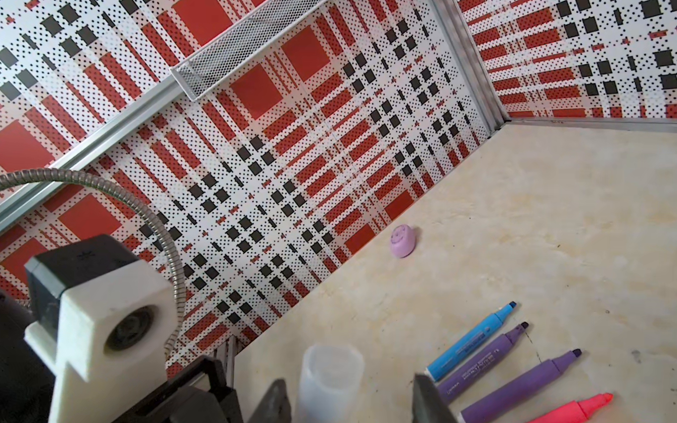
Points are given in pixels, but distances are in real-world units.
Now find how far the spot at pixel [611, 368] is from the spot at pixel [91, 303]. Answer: Estimated: 14.4 inches.
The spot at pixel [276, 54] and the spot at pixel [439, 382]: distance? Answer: Around 21.8 inches, point to point.
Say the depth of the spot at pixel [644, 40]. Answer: 17.2 inches, roughly.
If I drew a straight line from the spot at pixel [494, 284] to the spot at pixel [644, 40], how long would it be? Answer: Approximately 14.6 inches.
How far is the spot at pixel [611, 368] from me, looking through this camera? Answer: The spot at pixel [611, 368] sits about 11.0 inches away.
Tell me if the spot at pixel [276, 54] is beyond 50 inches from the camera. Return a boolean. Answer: false
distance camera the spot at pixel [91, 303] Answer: Maybe 4.8 inches.
